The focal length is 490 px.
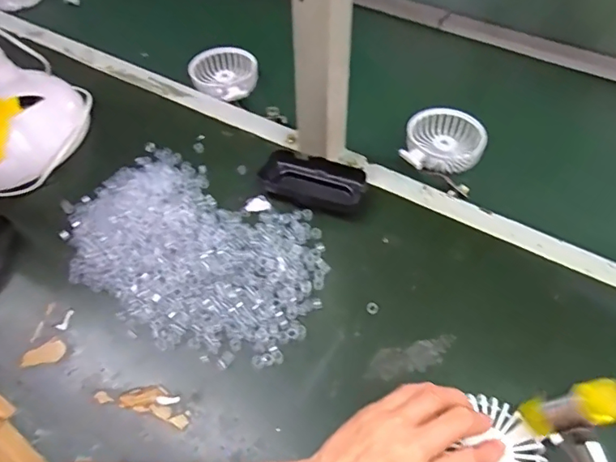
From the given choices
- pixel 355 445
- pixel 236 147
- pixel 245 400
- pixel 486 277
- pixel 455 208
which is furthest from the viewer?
pixel 236 147

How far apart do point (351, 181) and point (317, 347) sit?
0.18 meters

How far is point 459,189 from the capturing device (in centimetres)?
55.1

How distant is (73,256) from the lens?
484mm

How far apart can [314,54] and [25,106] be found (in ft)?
1.07

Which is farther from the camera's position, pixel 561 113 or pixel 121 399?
pixel 561 113

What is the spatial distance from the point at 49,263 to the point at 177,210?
12.7 centimetres

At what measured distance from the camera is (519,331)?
17.26 inches

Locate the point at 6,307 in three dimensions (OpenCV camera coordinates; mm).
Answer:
(-272, 69, 456)

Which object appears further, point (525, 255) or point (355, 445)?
point (525, 255)

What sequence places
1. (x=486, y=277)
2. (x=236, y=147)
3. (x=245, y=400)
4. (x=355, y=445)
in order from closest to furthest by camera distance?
(x=355, y=445)
(x=245, y=400)
(x=486, y=277)
(x=236, y=147)

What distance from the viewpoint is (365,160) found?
1.842 feet

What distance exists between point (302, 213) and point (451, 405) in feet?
0.82

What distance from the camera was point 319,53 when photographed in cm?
46.2

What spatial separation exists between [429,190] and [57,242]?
1.279 feet

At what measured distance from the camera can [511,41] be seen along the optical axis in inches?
32.44

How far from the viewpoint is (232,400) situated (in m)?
0.40

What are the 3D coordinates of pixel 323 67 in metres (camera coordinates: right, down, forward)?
(0.015, -0.158, 0.472)

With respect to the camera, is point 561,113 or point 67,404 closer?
point 67,404

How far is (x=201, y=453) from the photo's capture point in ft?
1.24

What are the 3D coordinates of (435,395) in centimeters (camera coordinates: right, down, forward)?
(8.4, 10.8, 32.6)

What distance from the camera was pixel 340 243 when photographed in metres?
0.48
